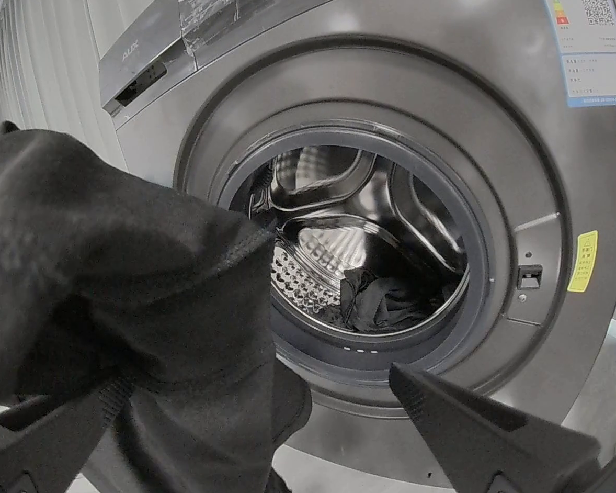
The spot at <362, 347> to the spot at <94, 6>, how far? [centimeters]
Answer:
Approximately 147.4 centimeters.
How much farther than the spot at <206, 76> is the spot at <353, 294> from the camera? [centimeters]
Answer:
Approximately 25.5 centimeters.
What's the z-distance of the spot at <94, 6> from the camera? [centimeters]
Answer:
Approximately 63.7 centimeters.
